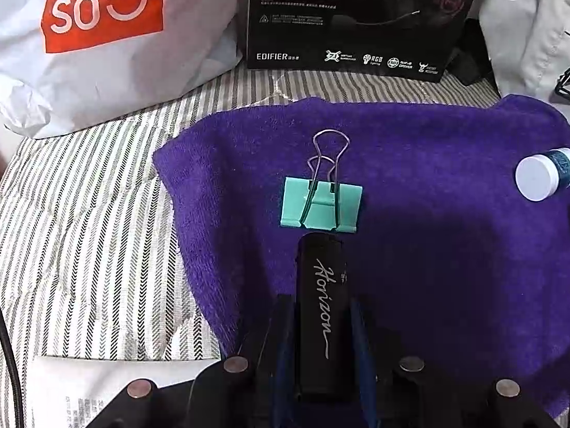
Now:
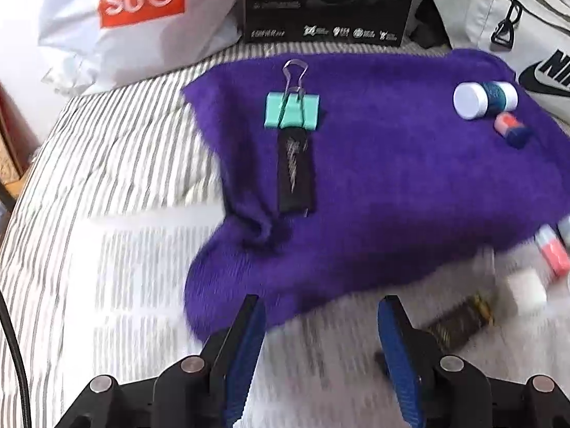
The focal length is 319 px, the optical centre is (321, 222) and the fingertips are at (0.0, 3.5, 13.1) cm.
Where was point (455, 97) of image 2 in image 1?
[519, 173]
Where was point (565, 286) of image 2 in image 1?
out of view
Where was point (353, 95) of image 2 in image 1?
[395, 167]
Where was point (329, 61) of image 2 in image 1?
[369, 117]
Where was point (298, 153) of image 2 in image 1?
[333, 286]
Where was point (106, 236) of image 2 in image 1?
[71, 400]
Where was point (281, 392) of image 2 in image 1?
out of view
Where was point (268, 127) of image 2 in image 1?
[284, 226]
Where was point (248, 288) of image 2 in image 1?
out of view
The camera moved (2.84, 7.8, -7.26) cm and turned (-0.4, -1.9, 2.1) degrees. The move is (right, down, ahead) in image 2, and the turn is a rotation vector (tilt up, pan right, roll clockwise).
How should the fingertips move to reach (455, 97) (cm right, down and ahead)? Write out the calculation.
In image 1: (519, 173)
Lens distortion: too large to triangulate
Depth by eye ≈ 28.7 cm
Right of the camera ≈ 13.7 cm
Down from the camera ≈ -12.7 cm
Offset = (right, down, depth) - fingertips = (13.7, -12.7, 28.7) - (0.0, 3.5, 13.1) = (13.7, -16.2, 15.6) cm
Between the fingers? no
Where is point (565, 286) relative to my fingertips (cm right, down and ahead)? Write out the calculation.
In image 1: out of view, so can't triangulate
Depth by eye ≈ 16.1 cm
Right of the camera ≈ 16.0 cm
Down from the camera ≈ 4.2 cm
Offset = (right, down, depth) - fingertips = (16.0, 4.2, 16.1) - (0.0, 3.5, 13.1) = (16.0, 0.7, 3.0) cm
Between the fingers? no
